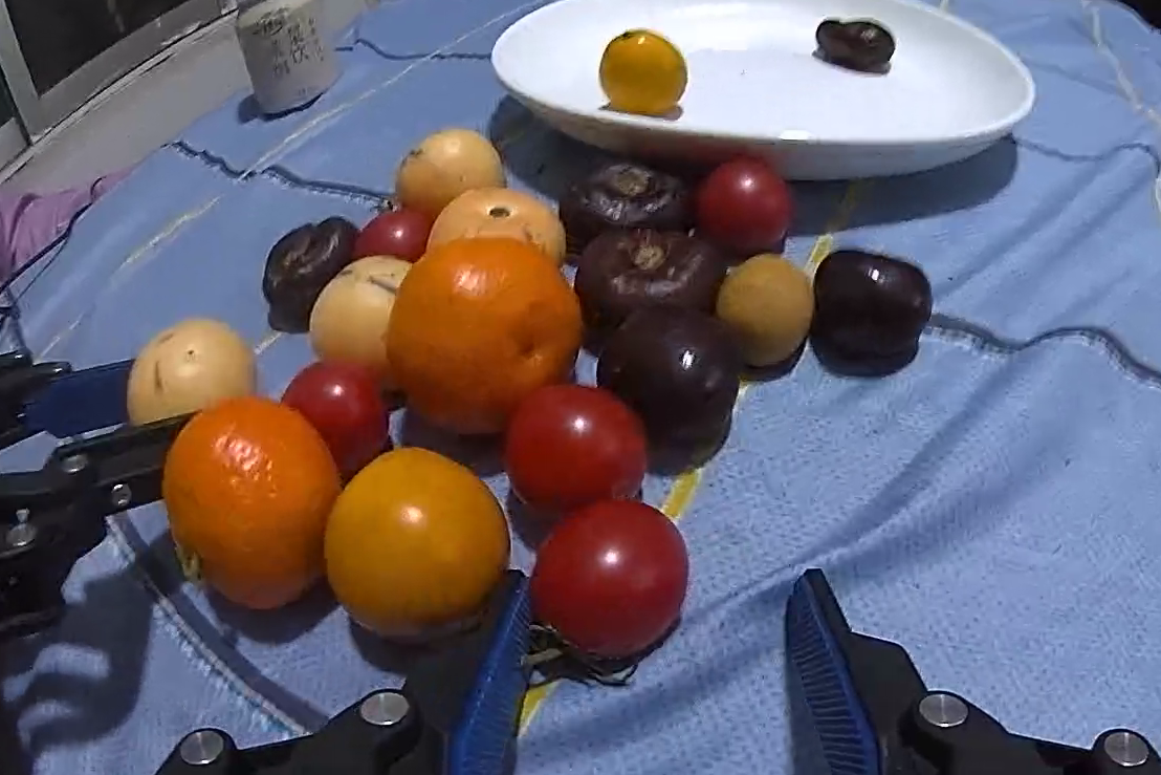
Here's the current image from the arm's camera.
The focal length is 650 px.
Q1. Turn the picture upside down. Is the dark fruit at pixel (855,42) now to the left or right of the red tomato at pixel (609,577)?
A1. Left.

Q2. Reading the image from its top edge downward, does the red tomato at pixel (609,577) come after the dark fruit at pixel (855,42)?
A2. Yes.

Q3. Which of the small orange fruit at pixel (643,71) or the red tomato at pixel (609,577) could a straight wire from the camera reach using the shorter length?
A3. The red tomato.

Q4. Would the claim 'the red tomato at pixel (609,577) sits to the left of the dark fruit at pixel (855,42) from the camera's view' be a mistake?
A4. No.

